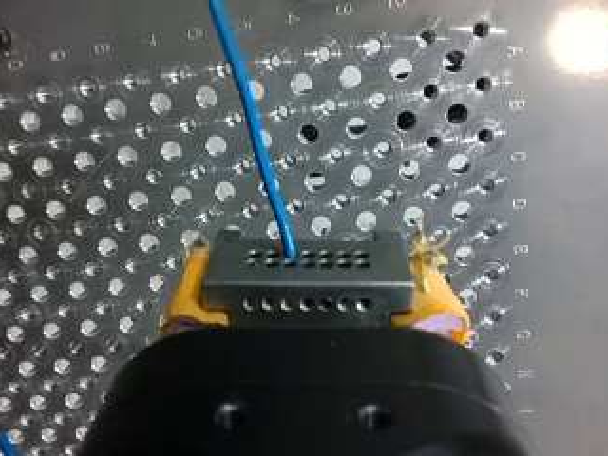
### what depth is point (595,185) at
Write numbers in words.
ten inches

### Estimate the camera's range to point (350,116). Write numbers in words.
ten inches

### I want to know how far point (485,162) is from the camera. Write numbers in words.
ten inches

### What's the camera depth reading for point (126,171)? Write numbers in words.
eleven inches

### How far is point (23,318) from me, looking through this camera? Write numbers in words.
twelve inches

